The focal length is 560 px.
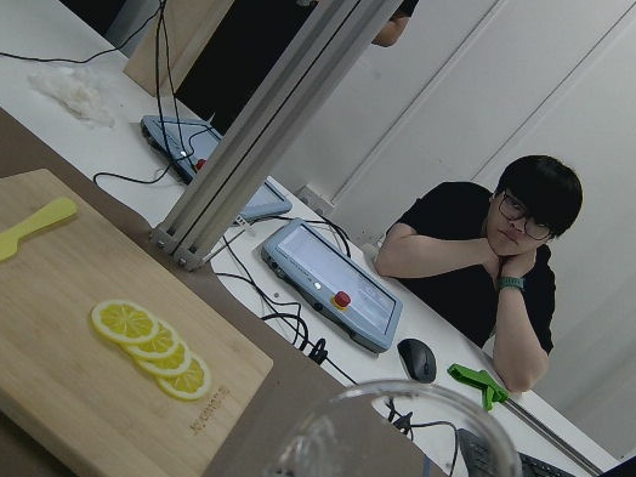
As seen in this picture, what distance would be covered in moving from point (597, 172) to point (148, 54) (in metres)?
1.930

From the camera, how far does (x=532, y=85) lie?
2294 millimetres

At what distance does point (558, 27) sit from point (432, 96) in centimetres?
56.7

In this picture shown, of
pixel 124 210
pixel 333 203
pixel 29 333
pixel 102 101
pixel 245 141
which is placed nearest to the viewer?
pixel 29 333

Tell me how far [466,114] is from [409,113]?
0.245 meters

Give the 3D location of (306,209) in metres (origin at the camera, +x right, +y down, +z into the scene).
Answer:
(-0.027, -0.070, 1.348)

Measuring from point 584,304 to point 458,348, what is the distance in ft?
5.067

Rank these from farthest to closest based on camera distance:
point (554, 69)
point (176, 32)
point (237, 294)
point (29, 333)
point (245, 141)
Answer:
point (554, 69) → point (176, 32) → point (237, 294) → point (245, 141) → point (29, 333)

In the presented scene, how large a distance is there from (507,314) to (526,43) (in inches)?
56.34

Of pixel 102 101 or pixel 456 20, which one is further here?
pixel 456 20

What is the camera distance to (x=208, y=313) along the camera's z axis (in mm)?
606

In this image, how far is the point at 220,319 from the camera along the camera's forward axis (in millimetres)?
612

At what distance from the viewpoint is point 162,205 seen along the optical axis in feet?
3.137

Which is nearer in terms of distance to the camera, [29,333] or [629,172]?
[29,333]

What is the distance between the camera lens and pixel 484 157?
2.428m

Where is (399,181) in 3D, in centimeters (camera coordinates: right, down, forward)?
(37.5, -26.1, 254.4)

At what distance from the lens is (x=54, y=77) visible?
1007 mm

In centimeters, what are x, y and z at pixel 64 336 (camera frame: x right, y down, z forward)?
(-20.7, 8.0, 47.1)

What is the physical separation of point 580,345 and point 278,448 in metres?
2.426

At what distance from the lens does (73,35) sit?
49.69 inches

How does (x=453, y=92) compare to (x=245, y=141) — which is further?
(x=453, y=92)

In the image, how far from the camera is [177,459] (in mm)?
450

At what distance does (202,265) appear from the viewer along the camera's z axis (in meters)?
0.671
